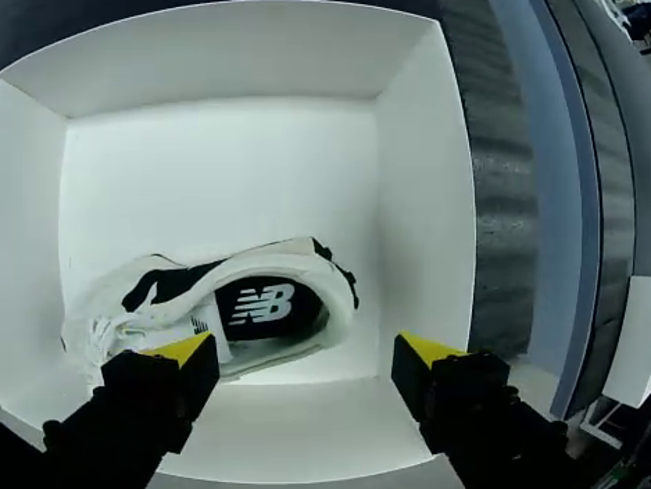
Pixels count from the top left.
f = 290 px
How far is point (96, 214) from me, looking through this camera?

About 241 mm.

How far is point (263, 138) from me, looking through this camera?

About 268 mm.

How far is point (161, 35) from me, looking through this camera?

About 142 mm.

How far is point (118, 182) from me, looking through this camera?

About 245 mm.

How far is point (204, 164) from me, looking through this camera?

About 260 mm.

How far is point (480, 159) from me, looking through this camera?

About 310 mm.

